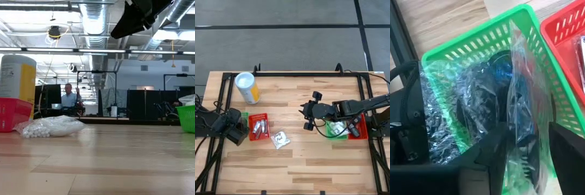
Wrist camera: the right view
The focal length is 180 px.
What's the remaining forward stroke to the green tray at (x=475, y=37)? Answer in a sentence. Depth-wise, along the approach, the green tray at (x=475, y=37) lies in front of the fingers by 2.9 inches.
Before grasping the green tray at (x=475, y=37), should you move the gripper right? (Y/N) N.
